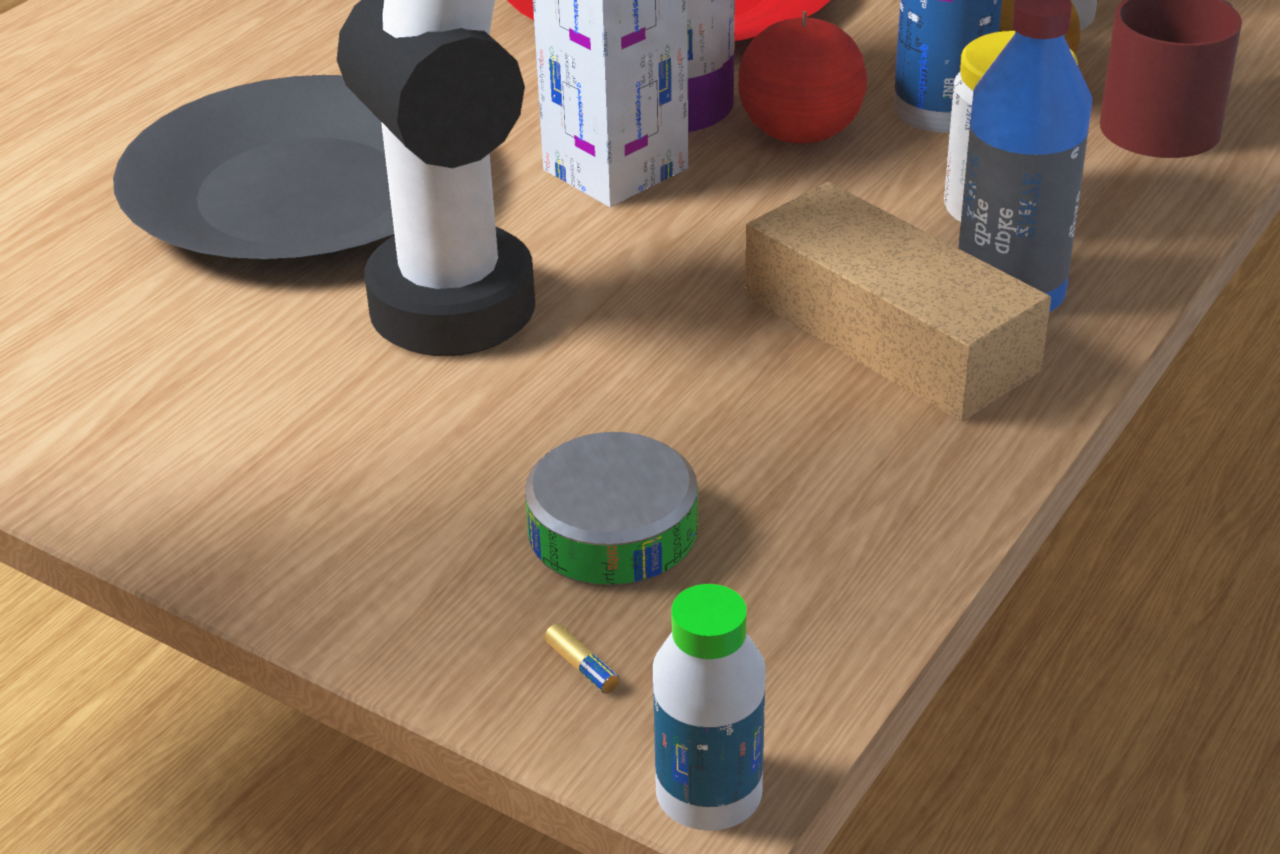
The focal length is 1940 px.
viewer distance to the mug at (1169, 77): 121.4 cm.
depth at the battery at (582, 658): 88.9 cm.
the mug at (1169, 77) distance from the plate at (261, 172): 58.0 cm.
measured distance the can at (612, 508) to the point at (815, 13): 61.4 cm.
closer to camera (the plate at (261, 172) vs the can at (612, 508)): The can.
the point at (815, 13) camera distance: 142.2 cm.
